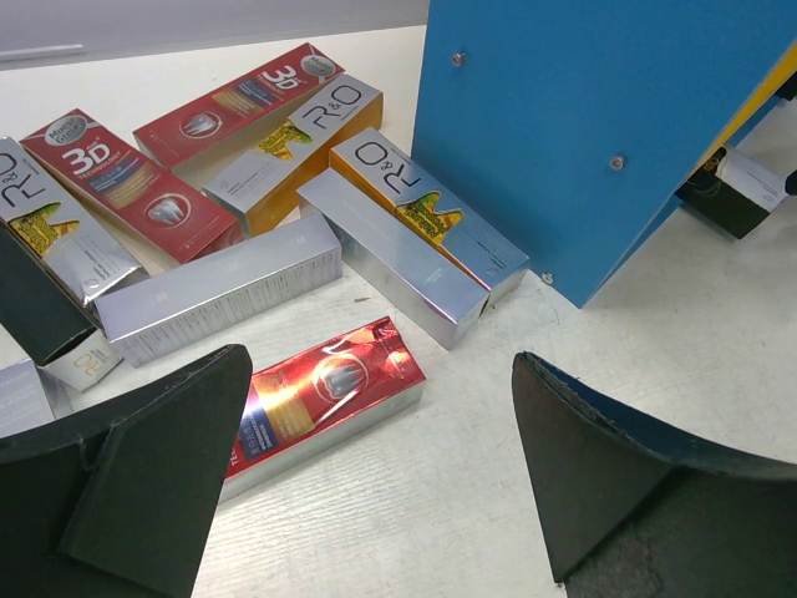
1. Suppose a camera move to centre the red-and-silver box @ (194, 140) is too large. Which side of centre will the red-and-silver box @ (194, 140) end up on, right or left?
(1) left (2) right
(2)
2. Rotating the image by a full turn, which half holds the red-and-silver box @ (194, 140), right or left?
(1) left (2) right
(1)
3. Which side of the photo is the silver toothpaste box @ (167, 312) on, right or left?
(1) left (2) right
(1)
